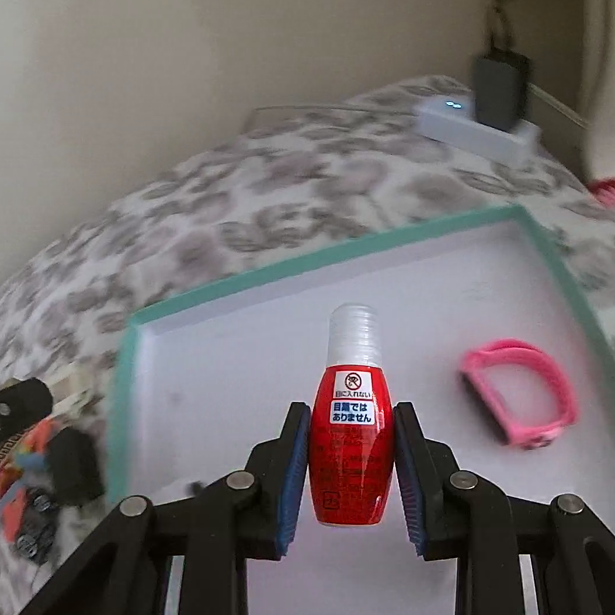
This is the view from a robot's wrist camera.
Which side edge of the image does the pink wristband fail to be nearer to than the small red bottle located at column 351, row 450, left or right? Answer: left
Would a gripper starting at the right edge of the image have less or more risk of hitting the tray located at column 563, row 269 than one at the left edge? Answer: more
If depth is the z coordinate along the optical axis, pointing away from the lens, is the depth of the small red bottle located at column 351, row 450 lower than that of the pink wristband? Answer: yes
Which direction, right or left, is a sideways-moving arm going if it passes over the small red bottle located at column 351, row 450 before the pink wristband? Answer: right
Suppose scene points in front of the lens get negative z values. Which object's z is the maximum of the two, the small red bottle located at column 351, row 450 or the pink wristband? Answer: the small red bottle
